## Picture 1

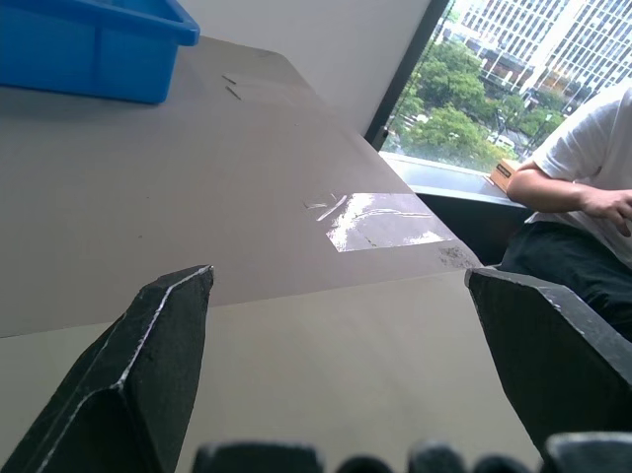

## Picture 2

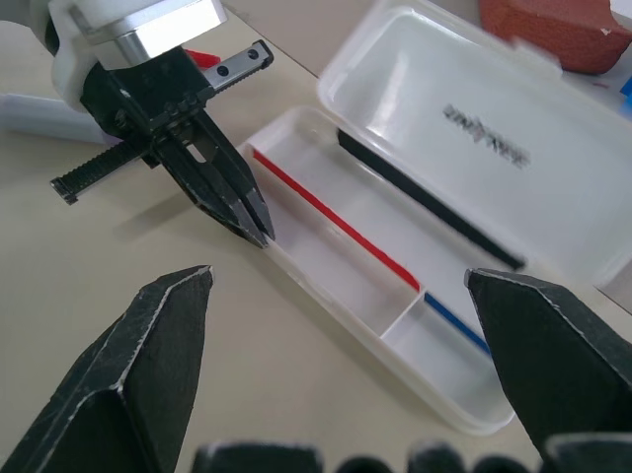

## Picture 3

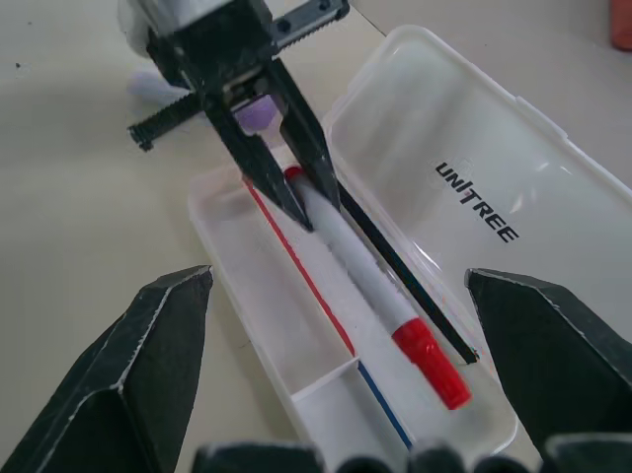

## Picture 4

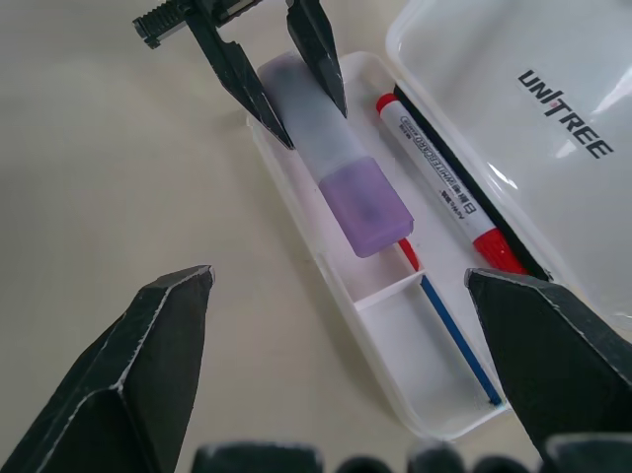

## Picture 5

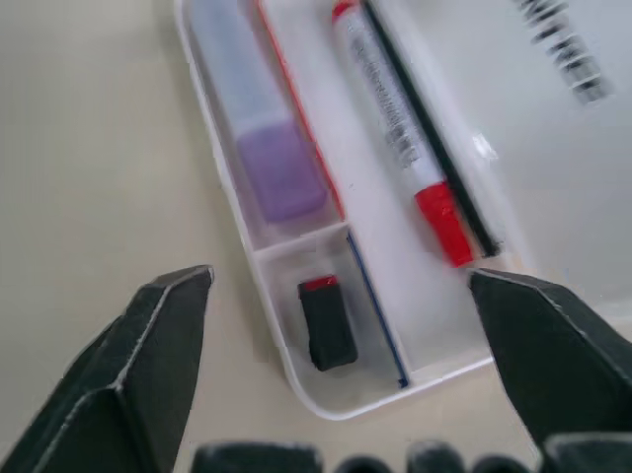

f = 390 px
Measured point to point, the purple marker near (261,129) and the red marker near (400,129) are 2 inches apart.
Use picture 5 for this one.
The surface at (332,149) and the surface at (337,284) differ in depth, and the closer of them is the surface at (337,284).
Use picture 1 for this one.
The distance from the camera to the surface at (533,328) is 3 inches.
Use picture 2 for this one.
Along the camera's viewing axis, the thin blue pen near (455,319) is 8 inches out.
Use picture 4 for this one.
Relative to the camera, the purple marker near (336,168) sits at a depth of 7 inches.
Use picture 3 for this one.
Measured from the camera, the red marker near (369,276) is 7 inches away.
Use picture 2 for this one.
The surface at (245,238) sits 8 inches from the camera.
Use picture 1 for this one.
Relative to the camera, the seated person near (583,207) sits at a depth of 32 inches.
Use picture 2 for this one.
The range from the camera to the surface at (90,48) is 6 inches.
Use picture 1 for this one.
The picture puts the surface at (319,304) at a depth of 8 inches.
